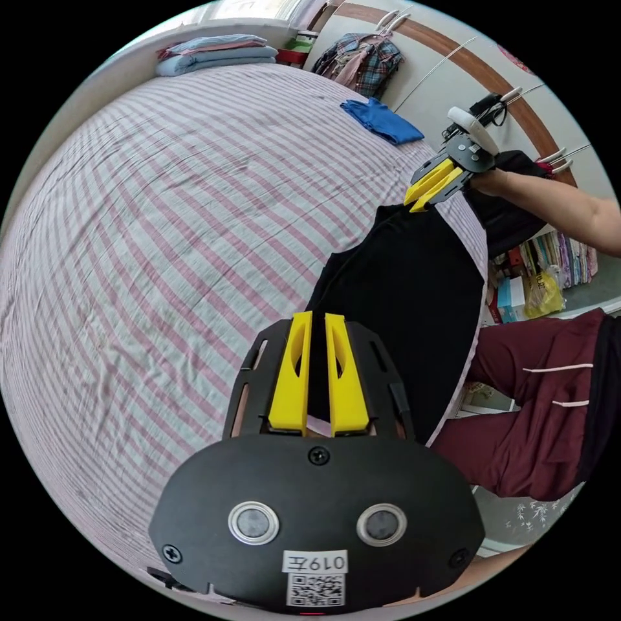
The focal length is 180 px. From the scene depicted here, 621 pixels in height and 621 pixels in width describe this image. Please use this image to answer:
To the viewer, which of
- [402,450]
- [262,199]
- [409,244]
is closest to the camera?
[402,450]

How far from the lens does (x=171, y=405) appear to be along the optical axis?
0.158m

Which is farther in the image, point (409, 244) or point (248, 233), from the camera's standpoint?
point (409, 244)

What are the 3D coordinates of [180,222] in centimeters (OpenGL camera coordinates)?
(-17.5, 12.0, -18.2)

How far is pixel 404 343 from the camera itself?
0.247 m

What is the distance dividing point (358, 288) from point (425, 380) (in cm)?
18.8

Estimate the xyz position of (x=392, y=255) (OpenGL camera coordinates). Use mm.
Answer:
(126, 93, -265)

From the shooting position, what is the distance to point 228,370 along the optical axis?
184 mm

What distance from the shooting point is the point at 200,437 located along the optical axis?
0.528ft

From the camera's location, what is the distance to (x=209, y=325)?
18.4 cm

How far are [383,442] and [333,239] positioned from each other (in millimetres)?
247

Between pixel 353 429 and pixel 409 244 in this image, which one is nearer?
pixel 353 429

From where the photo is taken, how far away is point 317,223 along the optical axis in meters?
0.242

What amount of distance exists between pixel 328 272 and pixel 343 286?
0.024 m

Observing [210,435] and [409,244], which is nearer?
[210,435]

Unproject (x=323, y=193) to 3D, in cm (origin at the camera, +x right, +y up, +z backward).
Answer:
(1.6, 19.4, -25.6)

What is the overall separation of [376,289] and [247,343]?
182 millimetres

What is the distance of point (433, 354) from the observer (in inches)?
10.32

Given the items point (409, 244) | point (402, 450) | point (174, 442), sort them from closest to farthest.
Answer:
1. point (402, 450)
2. point (174, 442)
3. point (409, 244)

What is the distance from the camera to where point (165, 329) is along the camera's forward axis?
0.553 ft

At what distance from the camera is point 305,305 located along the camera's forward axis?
0.711ft

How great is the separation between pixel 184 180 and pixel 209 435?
35.3 cm

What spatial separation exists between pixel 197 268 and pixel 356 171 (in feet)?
1.113
